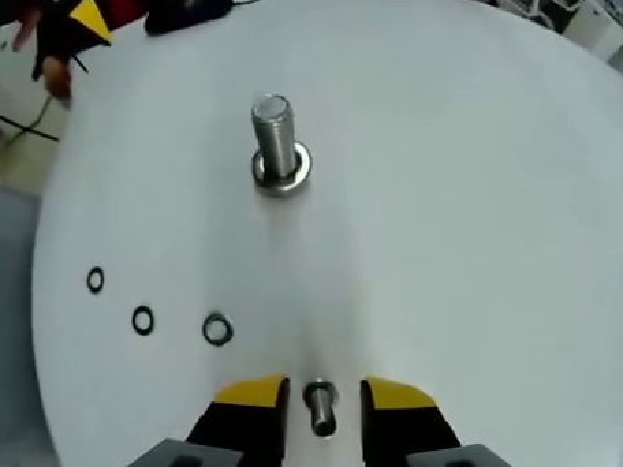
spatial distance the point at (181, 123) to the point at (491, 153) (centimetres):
25
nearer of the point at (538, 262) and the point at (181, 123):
point at (538, 262)
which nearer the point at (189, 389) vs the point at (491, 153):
point at (189, 389)
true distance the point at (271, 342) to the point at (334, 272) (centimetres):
5
